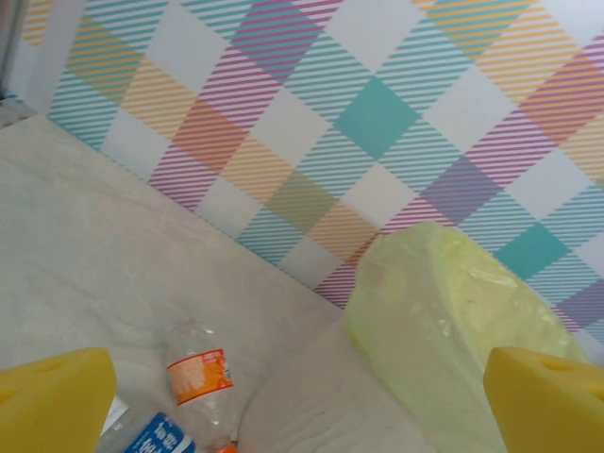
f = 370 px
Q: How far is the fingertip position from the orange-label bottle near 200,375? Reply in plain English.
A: The orange-label bottle near 200,375 is located 32.7 centimeters from the end effector's fingertips.
